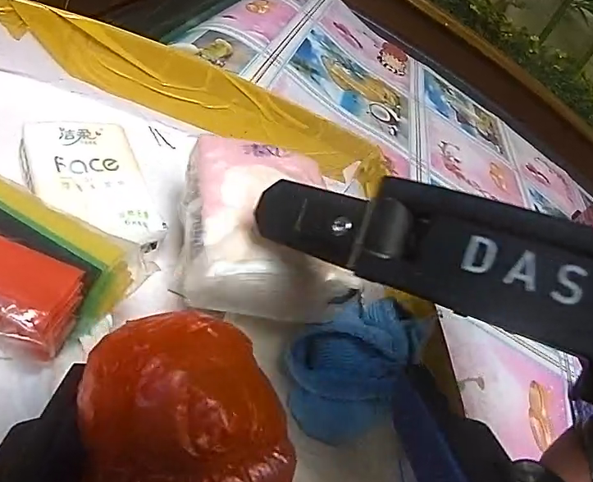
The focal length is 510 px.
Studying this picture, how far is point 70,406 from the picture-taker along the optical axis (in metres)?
0.093

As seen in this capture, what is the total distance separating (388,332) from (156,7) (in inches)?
13.02

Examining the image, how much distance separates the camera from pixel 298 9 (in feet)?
1.635

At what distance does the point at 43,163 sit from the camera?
0.174 m

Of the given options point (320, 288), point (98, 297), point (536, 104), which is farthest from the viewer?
point (536, 104)

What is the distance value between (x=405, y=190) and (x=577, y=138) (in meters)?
1.469

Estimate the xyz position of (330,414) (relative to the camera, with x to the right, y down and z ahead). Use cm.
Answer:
(1.3, 6.1, 17.1)

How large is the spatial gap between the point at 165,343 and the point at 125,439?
2.2 cm

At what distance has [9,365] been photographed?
13.9 cm

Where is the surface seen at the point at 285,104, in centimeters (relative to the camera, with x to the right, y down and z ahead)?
(-0.5, -7.3, 26.5)

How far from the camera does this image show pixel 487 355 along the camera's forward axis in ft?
0.961

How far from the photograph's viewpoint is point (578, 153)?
4.300ft

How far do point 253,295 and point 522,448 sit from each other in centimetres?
20.1

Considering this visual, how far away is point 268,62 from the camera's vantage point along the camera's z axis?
1.244 ft

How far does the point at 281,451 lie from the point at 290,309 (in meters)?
0.073

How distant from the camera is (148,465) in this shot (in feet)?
0.286

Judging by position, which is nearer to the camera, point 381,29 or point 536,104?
point 381,29

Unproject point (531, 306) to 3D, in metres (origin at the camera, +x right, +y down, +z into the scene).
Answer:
(0.037, 0.010, 0.072)

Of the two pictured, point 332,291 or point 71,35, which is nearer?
point 332,291

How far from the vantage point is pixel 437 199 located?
83mm

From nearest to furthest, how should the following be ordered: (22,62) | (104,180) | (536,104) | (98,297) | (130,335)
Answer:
(130,335) < (98,297) < (104,180) < (22,62) < (536,104)

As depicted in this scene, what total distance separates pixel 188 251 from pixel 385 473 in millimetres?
117

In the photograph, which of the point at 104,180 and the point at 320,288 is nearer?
the point at 320,288
